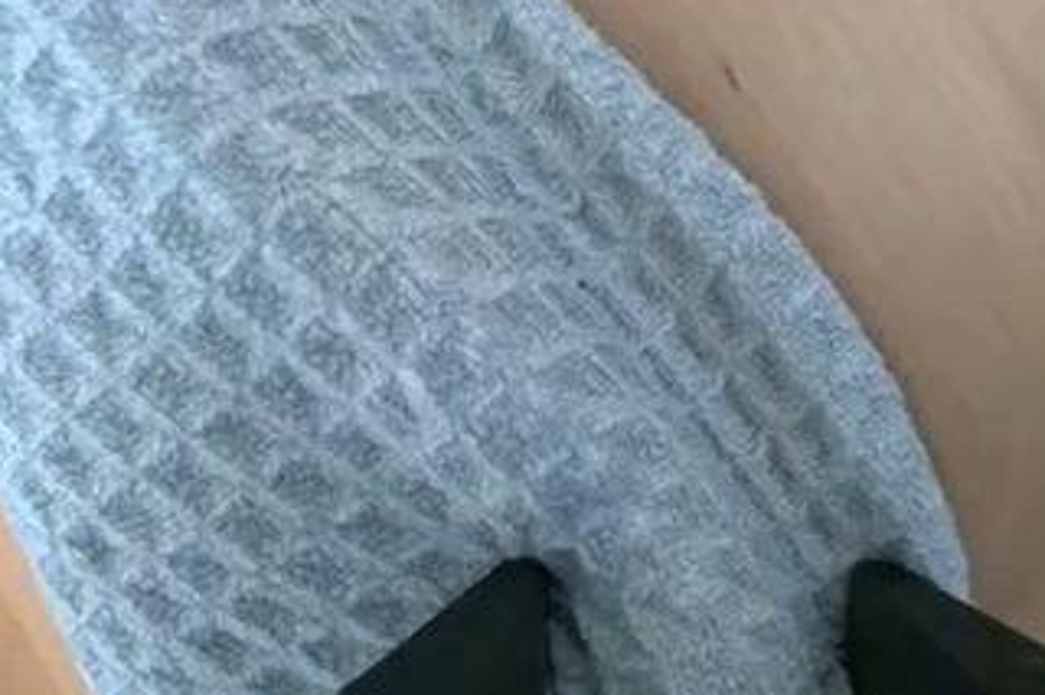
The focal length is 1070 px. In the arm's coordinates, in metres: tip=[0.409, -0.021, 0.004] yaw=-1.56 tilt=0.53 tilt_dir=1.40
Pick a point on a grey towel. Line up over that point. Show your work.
Grey towel: at (377, 314)
Spot straight below the gripper: (723, 628)
Offset right in the image ≈ -0.028 m
Offset up in the image ≈ 0.032 m
Image right, in the arm's axes = (cos(yaw), sin(yaw)) = (cos(-1.56), sin(-1.56)) = (0.011, -1.000)
Image up, in the arm's axes = (-sin(yaw), cos(yaw)) = (1.000, 0.011)
Move = offset right × image right + offset up × image up = -0.028 × (0.011, -1.000) + 0.032 × (1.000, 0.011) = (0.032, 0.028) m
Goal = tip + move = (0.409, -0.021) + (0.032, 0.028) = (0.441, 0.007) m
Length of the move = √(0.032² + 0.028²) = 0.043 m
Lined up before moving (within 0.02 m)? 0.043 ≥ 0.02, so no
